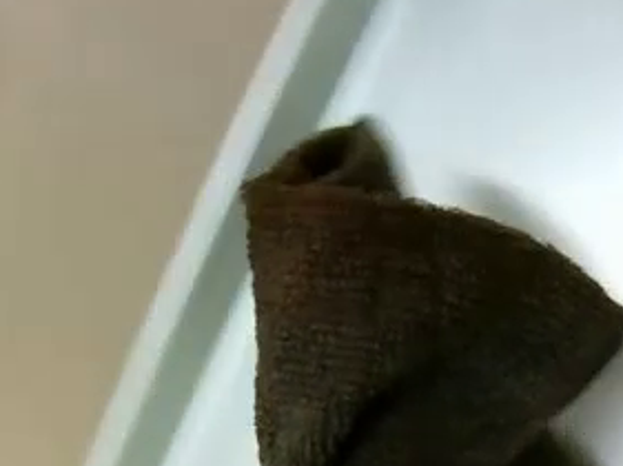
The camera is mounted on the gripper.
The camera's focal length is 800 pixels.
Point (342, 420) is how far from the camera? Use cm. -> 11.7
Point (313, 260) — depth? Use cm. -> 12.3
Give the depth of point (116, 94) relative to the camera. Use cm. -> 36.8
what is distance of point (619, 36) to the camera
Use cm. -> 24.5
